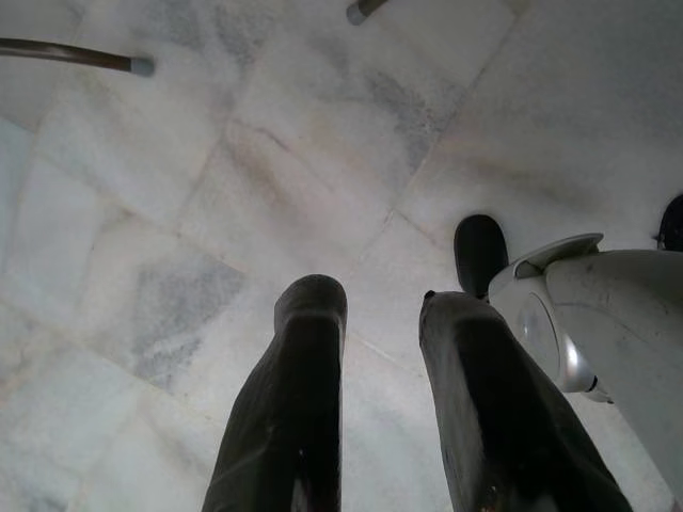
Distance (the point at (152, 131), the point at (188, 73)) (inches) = 4.2
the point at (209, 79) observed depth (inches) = 25.6
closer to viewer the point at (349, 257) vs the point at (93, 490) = point at (349, 257)
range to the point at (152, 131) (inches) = 26.6
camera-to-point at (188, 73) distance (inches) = 25.8
